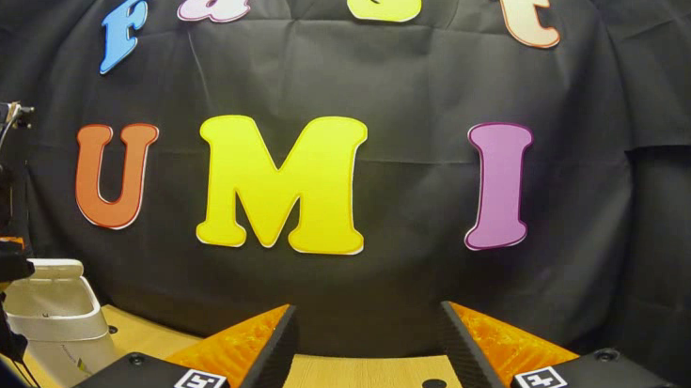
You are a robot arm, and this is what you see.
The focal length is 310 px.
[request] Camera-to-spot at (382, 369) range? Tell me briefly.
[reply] Close to 61.2cm.
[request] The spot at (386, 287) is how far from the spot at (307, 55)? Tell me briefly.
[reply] Best guess: 57.9cm.
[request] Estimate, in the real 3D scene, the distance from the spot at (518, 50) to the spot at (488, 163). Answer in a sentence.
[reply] My estimate is 37.3cm.
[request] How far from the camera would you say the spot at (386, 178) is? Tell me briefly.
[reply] About 56.2cm.
